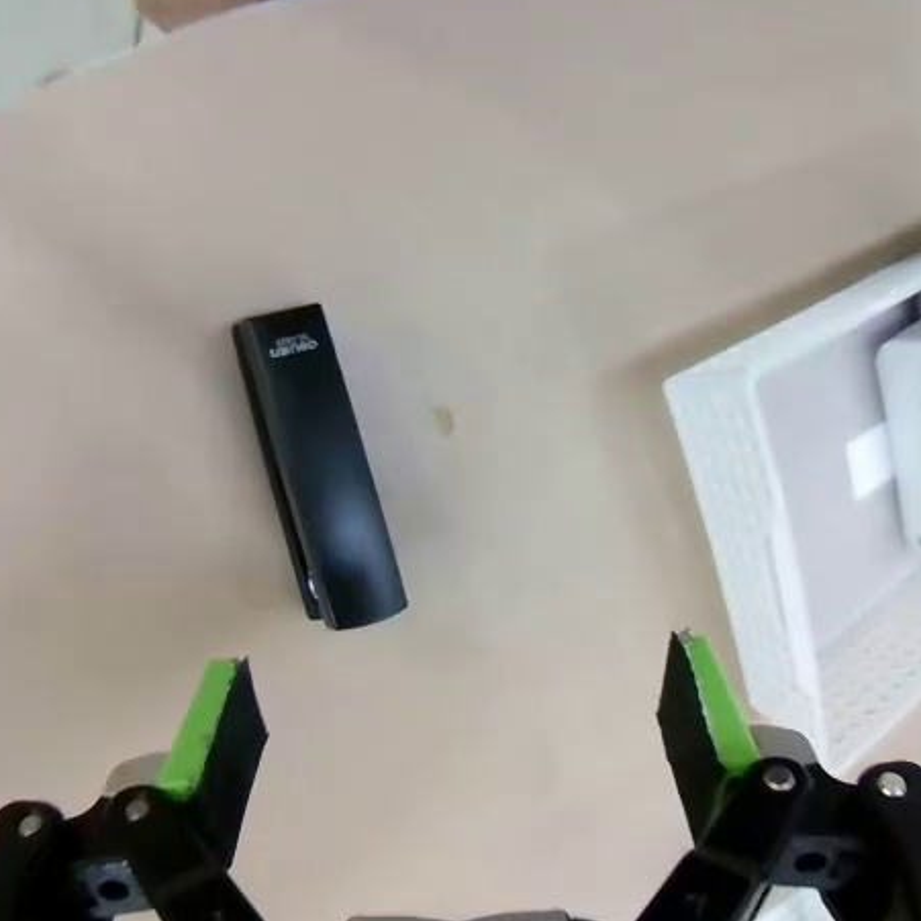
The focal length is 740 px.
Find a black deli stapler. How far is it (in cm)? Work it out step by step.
Position in the image: (325, 495)
Edges: (275, 313), (361, 626)
Size in pixels = sqrt((361 - 275)**2 + (626 - 313)**2) = 325 px
Real size ~ 11.0 cm
Distance = focal length * real size / size in pixels = 740 * 11.0 / 325 = 25.0 cm
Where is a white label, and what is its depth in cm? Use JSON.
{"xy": [870, 464], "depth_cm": 36.6}
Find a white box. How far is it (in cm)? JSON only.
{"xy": [846, 623], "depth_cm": 37.5}
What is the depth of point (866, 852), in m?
0.080
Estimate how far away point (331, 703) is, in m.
0.304
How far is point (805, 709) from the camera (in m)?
0.291
